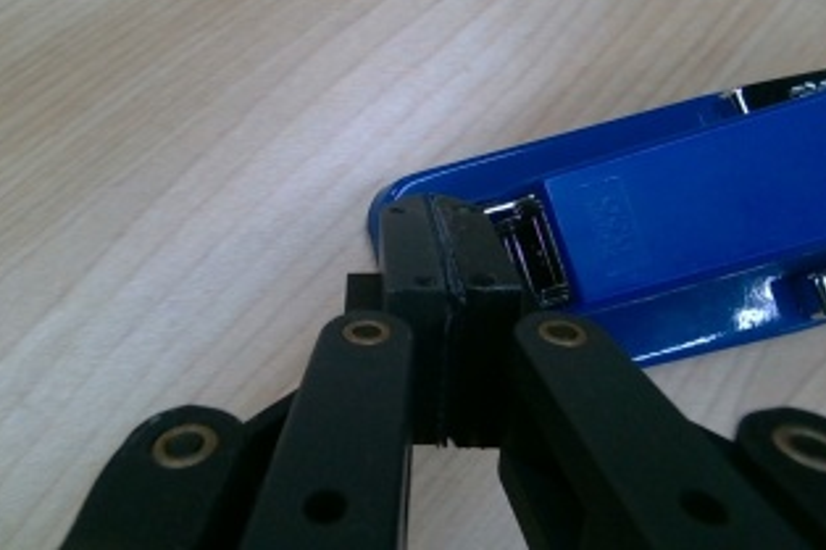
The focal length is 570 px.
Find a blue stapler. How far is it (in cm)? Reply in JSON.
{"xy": [708, 222], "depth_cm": 10.9}
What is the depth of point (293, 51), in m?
0.13
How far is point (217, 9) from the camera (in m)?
0.14
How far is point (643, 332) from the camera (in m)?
0.12
